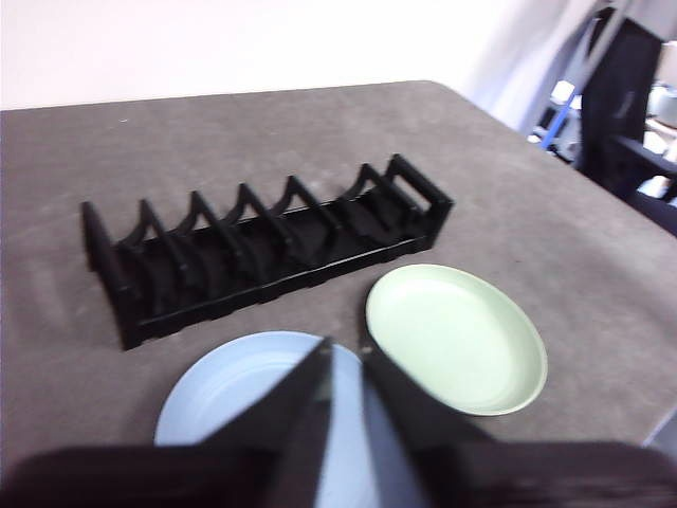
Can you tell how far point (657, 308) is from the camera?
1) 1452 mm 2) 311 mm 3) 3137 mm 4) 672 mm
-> 4
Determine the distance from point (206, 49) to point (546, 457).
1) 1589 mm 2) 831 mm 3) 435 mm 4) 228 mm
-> 2
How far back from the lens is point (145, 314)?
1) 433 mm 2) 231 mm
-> 1
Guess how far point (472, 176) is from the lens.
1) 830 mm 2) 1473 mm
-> 1
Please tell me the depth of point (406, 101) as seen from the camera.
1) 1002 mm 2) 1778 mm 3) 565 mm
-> 1
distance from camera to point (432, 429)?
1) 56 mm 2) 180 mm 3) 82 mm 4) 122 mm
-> 3
